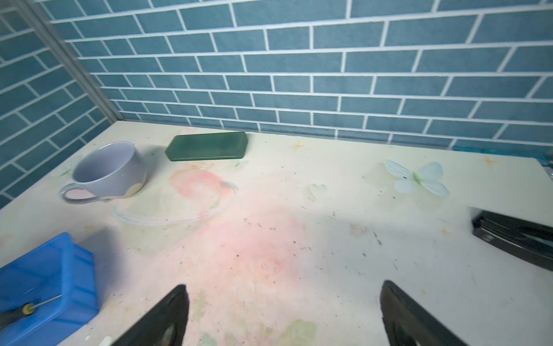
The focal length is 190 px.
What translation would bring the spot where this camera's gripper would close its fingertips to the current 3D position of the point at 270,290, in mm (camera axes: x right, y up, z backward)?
(-14, -99, -188)

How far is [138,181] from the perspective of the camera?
424 millimetres

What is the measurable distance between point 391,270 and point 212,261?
27.5 cm

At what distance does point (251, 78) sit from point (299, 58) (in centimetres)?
12.9

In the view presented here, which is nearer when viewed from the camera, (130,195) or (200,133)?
(130,195)

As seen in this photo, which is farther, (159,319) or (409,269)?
(409,269)

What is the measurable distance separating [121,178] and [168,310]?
0.42 m

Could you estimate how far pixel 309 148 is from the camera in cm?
46.6

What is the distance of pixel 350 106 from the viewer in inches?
17.32

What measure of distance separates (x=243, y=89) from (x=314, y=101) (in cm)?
18.4

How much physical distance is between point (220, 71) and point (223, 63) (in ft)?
0.08

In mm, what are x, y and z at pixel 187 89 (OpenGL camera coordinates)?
(-265, 240, -551)

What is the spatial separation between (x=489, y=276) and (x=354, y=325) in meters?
0.20

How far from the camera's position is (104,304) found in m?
0.30

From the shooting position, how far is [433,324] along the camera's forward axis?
0.07 metres

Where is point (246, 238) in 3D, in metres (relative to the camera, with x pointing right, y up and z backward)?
(-0.059, -0.095, -0.340)

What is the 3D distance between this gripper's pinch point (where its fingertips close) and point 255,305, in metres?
0.21

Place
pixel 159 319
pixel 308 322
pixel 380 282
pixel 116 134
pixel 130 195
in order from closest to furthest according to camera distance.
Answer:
pixel 159 319
pixel 308 322
pixel 380 282
pixel 130 195
pixel 116 134

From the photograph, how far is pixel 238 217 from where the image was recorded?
36.8 cm

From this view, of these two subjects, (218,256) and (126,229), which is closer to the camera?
(218,256)

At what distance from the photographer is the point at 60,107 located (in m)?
0.58

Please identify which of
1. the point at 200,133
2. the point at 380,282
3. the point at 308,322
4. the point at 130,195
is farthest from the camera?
the point at 200,133

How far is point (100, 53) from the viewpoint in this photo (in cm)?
55.0

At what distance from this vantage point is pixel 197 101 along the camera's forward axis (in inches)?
22.50

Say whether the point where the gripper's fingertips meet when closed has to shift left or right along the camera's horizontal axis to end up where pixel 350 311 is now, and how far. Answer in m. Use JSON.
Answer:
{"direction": "right", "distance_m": 0.092}

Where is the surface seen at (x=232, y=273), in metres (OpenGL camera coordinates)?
(-0.076, -0.136, -0.304)

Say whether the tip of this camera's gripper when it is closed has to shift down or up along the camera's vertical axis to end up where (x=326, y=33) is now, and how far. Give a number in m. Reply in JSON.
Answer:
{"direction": "up", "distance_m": 0.301}
